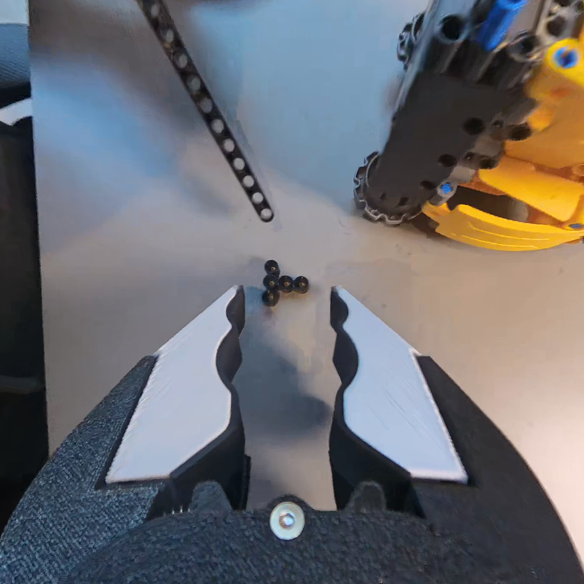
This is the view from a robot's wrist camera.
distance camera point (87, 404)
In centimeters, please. 15.9 cm, roughly.
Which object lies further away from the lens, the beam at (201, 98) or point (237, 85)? Point (237, 85) is the more distant one.
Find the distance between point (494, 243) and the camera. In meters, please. It's 0.140 m away.
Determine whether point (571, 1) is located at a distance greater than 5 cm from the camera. Yes.
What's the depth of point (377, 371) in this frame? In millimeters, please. 86 mm.
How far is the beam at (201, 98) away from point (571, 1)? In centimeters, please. About 11.6 cm apart.
